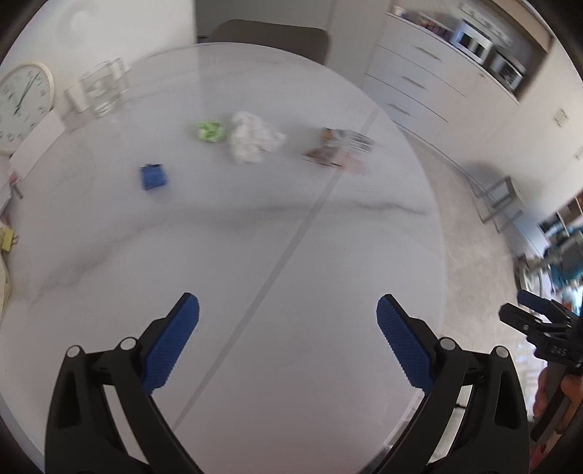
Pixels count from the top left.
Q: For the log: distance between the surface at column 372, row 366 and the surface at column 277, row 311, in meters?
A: 0.137 meters.
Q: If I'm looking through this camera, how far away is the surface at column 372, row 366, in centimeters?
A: 23.0 centimeters.
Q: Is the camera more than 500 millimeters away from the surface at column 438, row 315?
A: No.
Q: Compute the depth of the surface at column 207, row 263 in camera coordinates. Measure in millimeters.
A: 257 millimeters.
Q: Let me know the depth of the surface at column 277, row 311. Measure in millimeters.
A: 246 millimeters.
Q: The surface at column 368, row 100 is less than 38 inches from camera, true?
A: Yes.
